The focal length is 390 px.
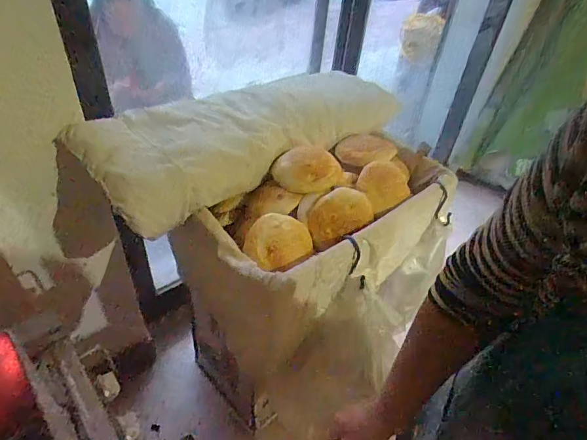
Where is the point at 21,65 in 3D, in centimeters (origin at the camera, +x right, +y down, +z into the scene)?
(-43.0, -24.3, 62.3)

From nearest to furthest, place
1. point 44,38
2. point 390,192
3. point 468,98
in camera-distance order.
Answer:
1. point 44,38
2. point 390,192
3. point 468,98

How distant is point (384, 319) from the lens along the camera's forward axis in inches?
31.92

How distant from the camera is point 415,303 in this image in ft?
3.182

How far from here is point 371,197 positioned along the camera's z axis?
80.9cm

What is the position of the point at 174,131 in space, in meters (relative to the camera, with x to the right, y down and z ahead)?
(-0.227, -0.168, 0.754)

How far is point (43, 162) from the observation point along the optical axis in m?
0.722

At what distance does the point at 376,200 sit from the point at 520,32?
1.761 metres

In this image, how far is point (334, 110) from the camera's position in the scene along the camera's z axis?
1.265 m

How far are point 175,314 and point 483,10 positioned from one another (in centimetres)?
226.9

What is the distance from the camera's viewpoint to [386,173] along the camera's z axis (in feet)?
2.800

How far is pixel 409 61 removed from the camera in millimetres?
2485

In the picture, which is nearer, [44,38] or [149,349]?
[44,38]

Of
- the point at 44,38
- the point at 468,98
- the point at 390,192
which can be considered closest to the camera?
the point at 44,38

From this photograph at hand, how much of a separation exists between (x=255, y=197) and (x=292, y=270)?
0.682 ft

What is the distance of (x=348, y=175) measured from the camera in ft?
2.774

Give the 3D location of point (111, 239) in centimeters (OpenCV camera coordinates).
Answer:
(-43.0, 4.6, 93.0)

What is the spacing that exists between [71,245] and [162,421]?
660 mm

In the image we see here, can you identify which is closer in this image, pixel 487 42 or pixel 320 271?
pixel 320 271

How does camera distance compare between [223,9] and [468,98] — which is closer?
[223,9]

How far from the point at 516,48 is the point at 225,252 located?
2.033 m

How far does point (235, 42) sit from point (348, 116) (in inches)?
22.95

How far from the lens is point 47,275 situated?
883mm
